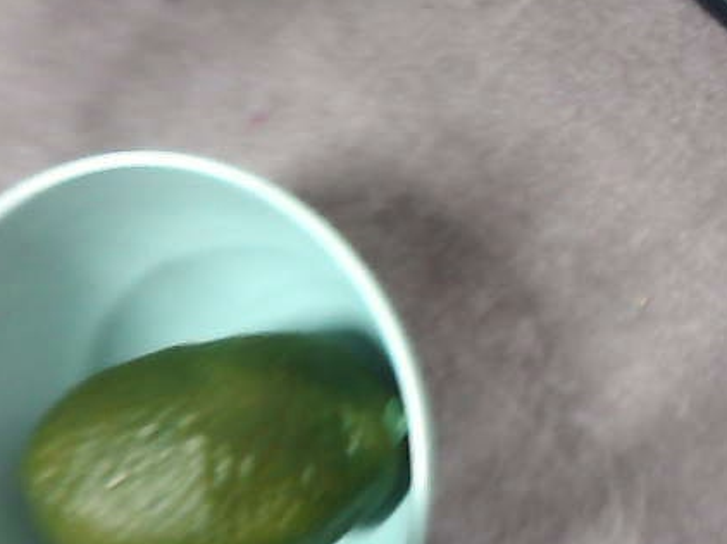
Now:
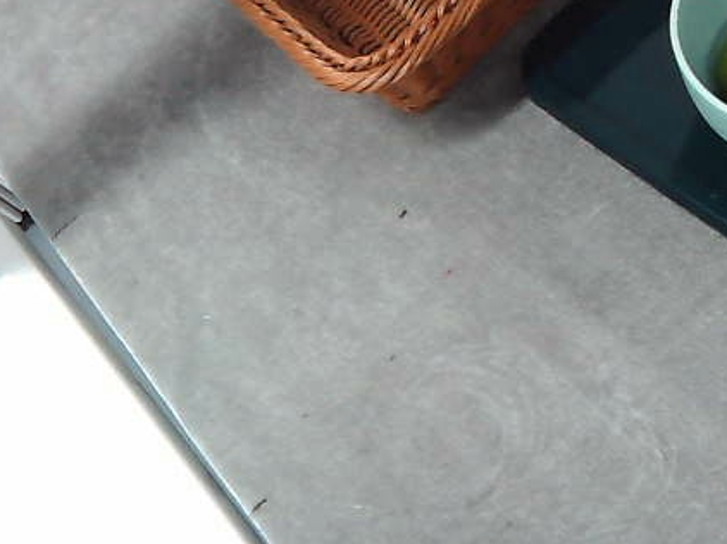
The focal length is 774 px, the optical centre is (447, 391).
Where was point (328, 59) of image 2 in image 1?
out of view
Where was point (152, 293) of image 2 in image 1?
out of view
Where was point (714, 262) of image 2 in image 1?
out of view
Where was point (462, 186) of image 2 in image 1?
out of view
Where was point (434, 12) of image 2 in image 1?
out of view
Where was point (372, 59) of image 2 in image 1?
out of view
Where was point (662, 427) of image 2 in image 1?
[624, 443]
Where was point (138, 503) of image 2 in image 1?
out of view
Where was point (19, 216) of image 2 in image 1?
out of view
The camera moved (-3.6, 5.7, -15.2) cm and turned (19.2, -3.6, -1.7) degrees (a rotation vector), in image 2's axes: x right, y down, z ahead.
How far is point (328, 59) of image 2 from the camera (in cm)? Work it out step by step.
In image 1: out of view, so can't triangulate
Depth ≈ 35.3 cm
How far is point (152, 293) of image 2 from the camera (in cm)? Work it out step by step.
In image 1: out of view, so can't triangulate
Depth ≈ 41.9 cm
